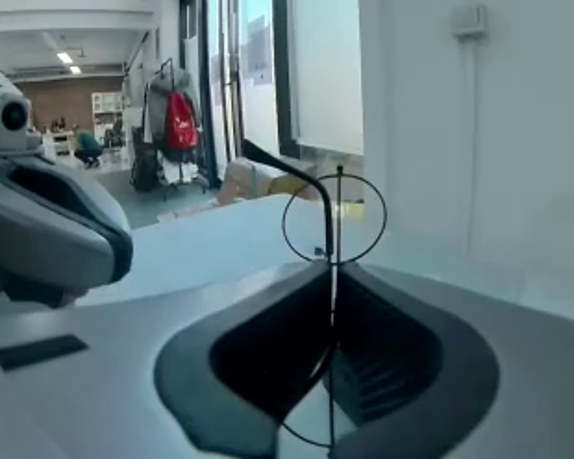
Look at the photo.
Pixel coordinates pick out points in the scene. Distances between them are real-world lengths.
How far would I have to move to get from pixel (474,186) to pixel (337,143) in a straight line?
About 95.4 cm
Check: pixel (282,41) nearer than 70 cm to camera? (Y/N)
N
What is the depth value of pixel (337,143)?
About 146.5 cm
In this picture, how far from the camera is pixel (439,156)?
About 66.0 cm
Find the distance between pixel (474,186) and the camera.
About 61.4 cm
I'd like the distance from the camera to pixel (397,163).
About 77.9 cm
